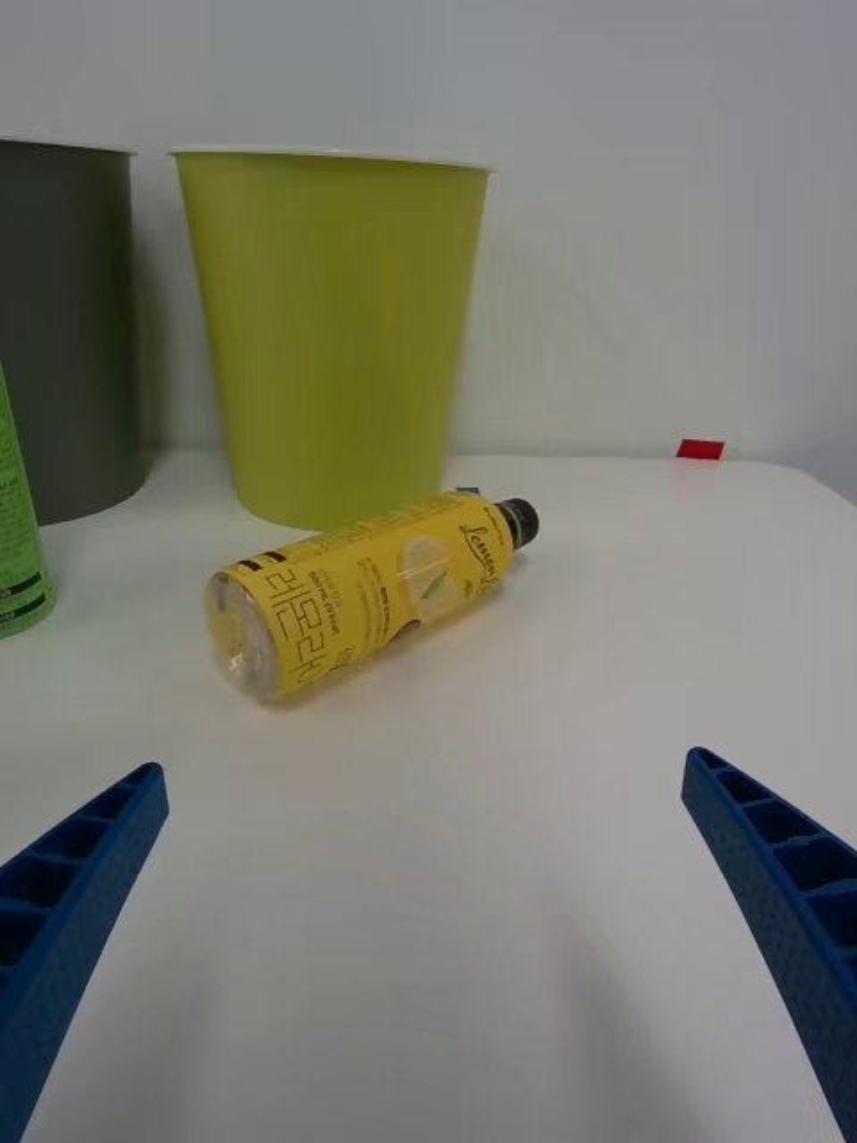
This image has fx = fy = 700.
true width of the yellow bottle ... 58 mm
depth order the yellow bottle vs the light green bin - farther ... the light green bin
